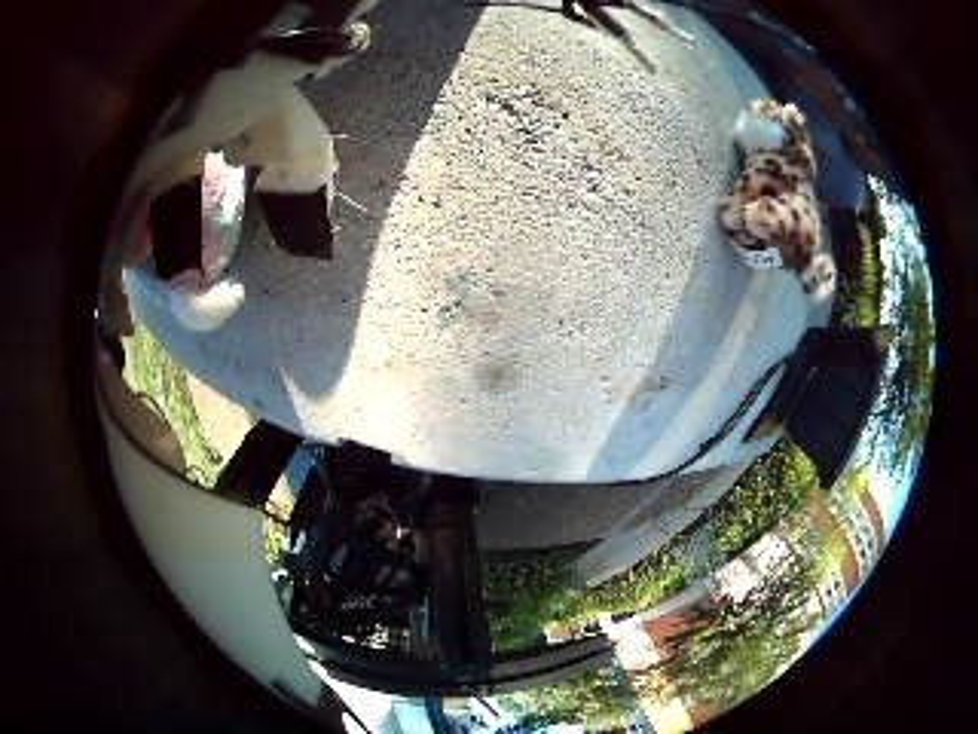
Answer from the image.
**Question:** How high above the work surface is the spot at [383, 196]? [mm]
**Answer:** 0

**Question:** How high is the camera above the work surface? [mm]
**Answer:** 107

